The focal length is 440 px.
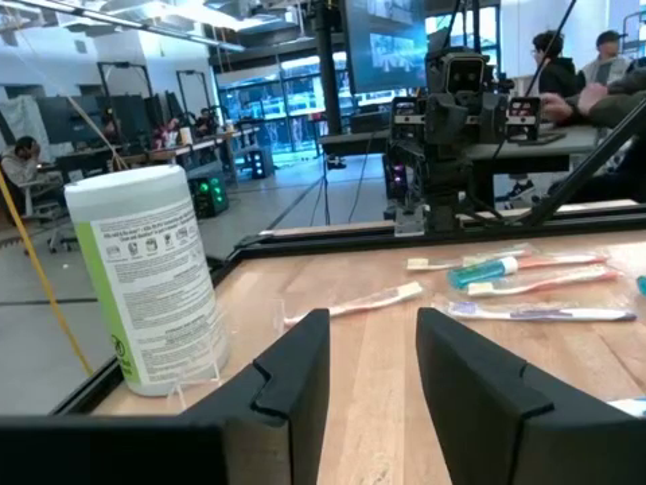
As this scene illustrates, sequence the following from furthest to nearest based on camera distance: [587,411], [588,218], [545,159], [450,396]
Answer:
[545,159], [588,218], [450,396], [587,411]

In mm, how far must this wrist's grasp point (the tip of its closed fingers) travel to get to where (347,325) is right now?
406

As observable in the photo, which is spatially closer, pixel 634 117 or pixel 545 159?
pixel 634 117

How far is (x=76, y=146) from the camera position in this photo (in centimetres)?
472.5

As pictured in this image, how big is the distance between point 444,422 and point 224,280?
65.5 cm

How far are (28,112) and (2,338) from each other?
2946mm

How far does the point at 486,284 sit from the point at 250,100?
530.7 cm

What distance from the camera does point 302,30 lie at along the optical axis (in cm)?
535.5

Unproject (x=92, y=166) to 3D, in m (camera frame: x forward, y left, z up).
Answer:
(4.493, 2.366, 0.779)

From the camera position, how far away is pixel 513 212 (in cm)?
85.4

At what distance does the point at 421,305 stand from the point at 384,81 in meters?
1.004

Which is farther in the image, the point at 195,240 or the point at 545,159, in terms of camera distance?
the point at 545,159

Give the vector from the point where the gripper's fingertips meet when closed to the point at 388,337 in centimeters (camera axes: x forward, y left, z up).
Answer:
(35.9, -5.8, -8.2)

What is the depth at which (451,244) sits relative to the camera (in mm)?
718

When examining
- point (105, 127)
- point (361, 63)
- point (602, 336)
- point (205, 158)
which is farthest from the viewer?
point (205, 158)

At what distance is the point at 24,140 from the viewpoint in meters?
4.461

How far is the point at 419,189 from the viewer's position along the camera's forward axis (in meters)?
0.732

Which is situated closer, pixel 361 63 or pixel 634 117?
pixel 634 117

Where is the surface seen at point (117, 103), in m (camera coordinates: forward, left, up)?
(4.539, 2.126, 1.443)

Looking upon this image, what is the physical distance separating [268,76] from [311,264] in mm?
5132

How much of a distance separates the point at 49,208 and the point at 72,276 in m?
1.643

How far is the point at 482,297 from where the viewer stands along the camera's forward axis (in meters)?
0.527

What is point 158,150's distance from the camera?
4531 mm

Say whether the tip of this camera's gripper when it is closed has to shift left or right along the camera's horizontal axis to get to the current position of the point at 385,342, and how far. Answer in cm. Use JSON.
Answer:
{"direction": "right", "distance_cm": 5.4}

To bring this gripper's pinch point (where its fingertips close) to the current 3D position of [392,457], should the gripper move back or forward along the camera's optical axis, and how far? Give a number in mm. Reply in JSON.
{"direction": "forward", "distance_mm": 203}

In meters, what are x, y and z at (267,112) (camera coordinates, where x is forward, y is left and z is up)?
(5.446, 0.693, 1.614)

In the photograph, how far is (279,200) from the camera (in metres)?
4.910
